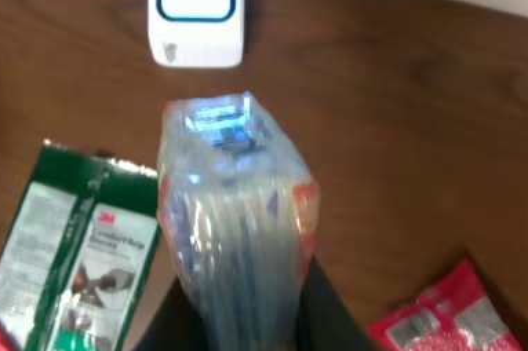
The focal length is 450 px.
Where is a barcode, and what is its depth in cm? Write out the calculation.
Location: (407, 332)
Endpoints: (393, 341), (432, 315)
Span in pixels = √((432 - 393)² + (341 - 315)²) = 47 px
Physical span ≈ 4.1 cm
Depth = focal length · physical span / span in pixels = 450 · 4.1 / 47 = 39.3 cm
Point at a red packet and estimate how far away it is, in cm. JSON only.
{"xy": [444, 333], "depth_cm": 38.2}
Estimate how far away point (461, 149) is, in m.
0.457
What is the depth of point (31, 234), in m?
0.417
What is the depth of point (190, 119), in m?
0.093
